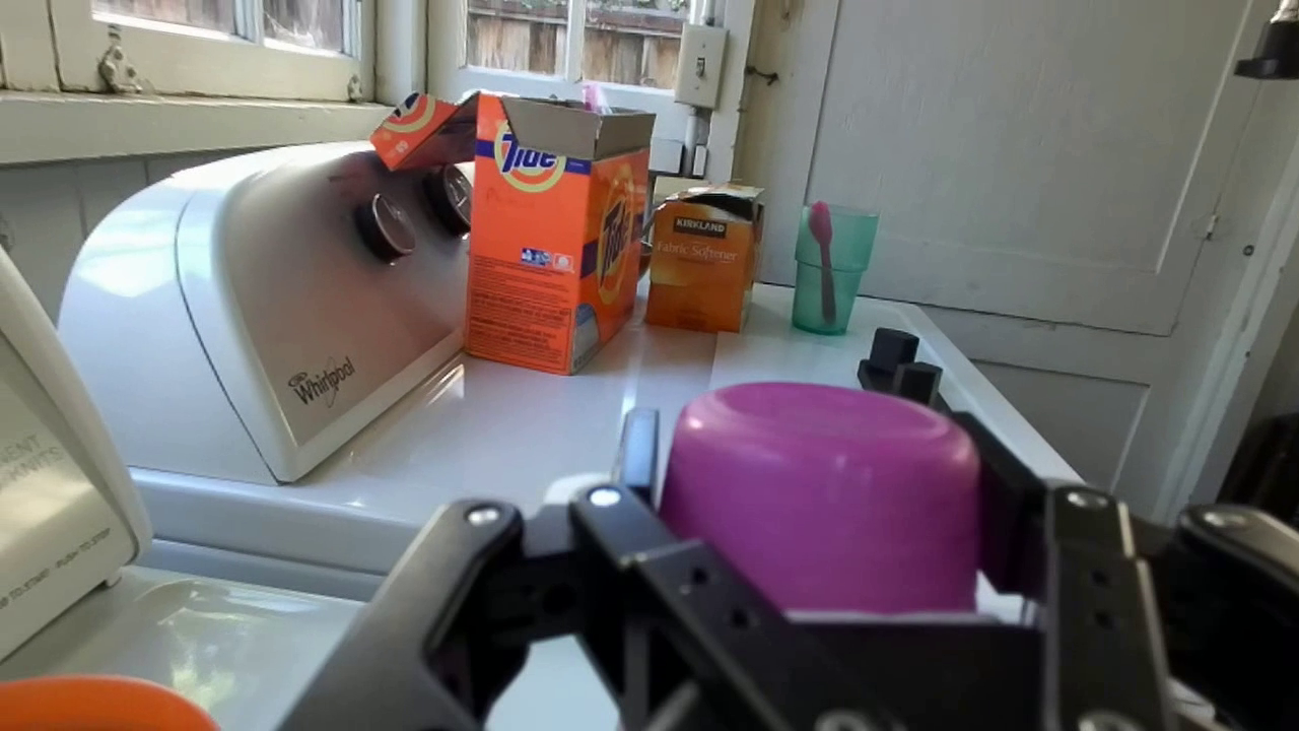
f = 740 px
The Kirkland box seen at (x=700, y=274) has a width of 0.113m.
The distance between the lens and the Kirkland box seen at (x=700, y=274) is 0.796m.
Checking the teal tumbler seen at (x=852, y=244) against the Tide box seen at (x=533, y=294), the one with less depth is the Tide box.
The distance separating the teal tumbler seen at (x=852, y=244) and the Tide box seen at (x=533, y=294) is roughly 0.394m.
